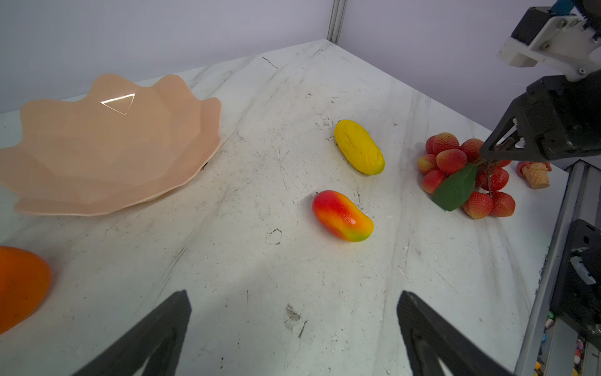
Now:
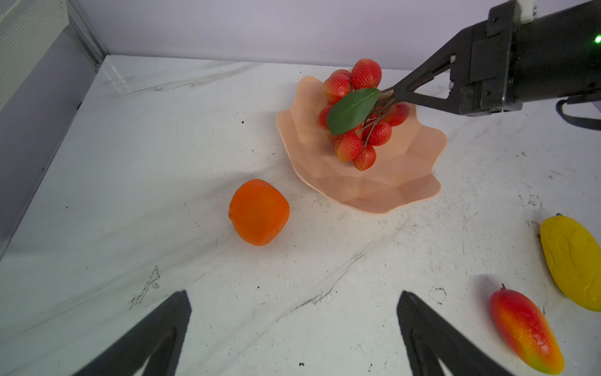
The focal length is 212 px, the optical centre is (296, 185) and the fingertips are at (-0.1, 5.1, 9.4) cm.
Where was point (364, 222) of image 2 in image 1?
[179, 217]
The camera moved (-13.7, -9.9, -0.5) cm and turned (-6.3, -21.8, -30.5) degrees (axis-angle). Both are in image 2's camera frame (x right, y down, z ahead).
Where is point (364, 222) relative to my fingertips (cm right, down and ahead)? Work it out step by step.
In image 1: (179, 217)
Lens distortion: small
With the camera's turn undone = (179, 217) rotated by (6.3, 21.8, 30.5) degrees = (272, 155)
Shift in x = 272 - 364 = -92 px
Pixels from centre = 272 - 296 = -24 px
Depth = (focal length * move right - pixels from centre * move ahead) / shift = (212 * (-13.7) - (-24) * (-0.5)) / (-92) = (-2904.4 - 12) / (-92) = -2916.4 / (-92) = 31.7 cm
Right of the camera ~ 10.2 cm
Down from the camera ~ 5.2 cm
Offset = (right, down, depth) - fingertips = (10.2, 5.2, 31.7) - (-0.1, 5.1, 9.4) = (10.3, 0.1, 22.3) cm
Between the fingers? no
